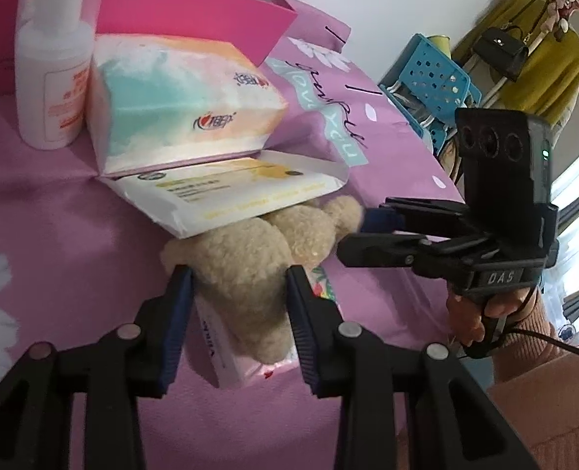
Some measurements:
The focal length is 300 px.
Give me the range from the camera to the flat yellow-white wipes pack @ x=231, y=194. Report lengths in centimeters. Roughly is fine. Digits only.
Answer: 13
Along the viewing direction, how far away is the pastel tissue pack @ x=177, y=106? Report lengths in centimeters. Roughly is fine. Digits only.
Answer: 14
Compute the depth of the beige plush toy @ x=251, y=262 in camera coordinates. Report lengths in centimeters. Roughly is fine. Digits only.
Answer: 11
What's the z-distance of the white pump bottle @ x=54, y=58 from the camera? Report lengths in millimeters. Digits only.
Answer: 89
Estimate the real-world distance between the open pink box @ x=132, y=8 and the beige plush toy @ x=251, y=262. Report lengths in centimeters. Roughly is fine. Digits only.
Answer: 17
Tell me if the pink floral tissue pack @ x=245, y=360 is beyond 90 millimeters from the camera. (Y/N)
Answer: Y
